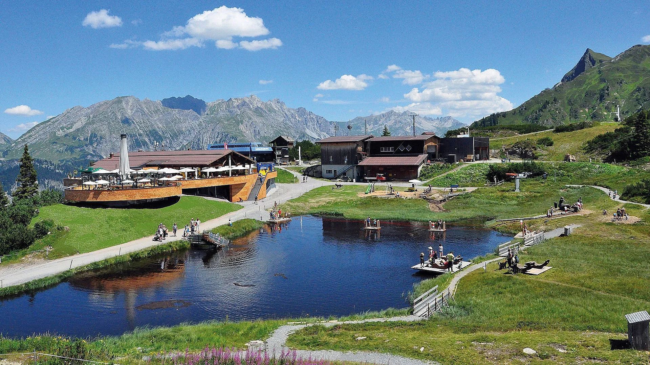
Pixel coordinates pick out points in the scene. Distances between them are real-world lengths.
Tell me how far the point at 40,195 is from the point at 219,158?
96.1 ft

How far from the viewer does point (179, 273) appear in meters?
39.6

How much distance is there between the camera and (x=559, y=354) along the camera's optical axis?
1731 centimetres

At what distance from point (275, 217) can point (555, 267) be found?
4001 centimetres

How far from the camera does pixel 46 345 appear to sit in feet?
63.7

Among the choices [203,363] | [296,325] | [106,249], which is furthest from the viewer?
[106,249]

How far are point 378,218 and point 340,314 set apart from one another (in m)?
37.4

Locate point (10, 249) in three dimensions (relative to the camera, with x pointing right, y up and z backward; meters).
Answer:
(-29.43, -6.25, -39.97)

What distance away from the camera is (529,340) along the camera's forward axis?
756 inches

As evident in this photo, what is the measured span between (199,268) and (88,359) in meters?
24.6

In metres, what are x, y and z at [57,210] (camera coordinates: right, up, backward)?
(-31.13, -3.25, -49.72)

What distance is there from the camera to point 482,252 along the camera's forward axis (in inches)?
1734

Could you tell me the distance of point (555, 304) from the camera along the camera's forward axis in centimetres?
2480

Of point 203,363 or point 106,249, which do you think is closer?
point 203,363

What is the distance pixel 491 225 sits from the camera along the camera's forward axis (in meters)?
57.7

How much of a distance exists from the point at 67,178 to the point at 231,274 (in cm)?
3760

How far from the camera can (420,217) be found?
65.1 metres

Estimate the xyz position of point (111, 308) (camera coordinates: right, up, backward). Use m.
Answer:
(-15.51, -9.13, -31.02)

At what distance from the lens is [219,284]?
119 ft

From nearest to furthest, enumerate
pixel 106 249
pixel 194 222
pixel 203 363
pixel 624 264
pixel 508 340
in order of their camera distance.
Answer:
pixel 203 363 < pixel 508 340 < pixel 624 264 < pixel 106 249 < pixel 194 222

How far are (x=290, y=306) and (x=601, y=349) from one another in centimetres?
1944

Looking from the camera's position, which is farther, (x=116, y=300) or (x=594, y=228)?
(x=594, y=228)

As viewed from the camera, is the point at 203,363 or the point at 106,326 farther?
the point at 106,326
